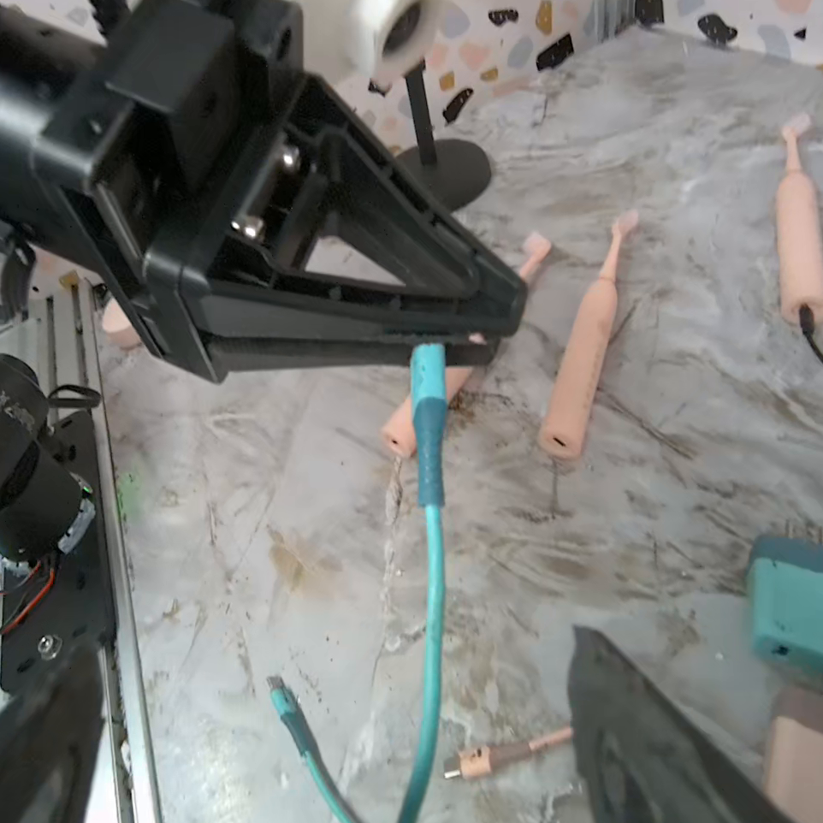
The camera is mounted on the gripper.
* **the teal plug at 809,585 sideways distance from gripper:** Right: 20 centimetres.
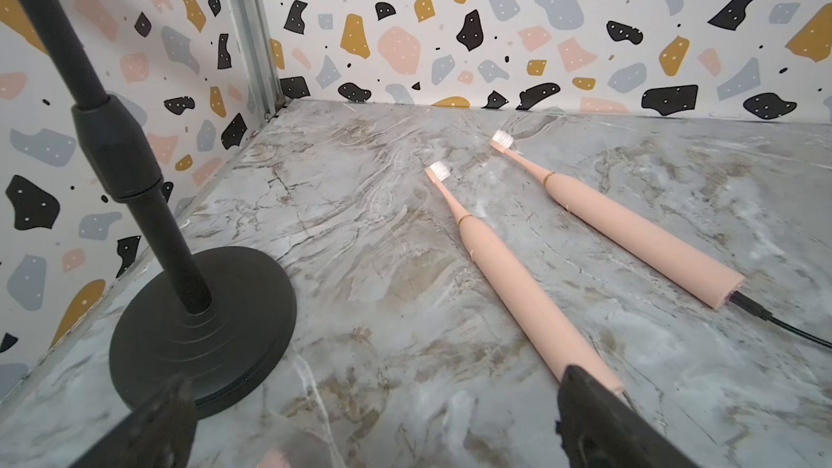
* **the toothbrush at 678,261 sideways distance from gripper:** Right: 20 centimetres.
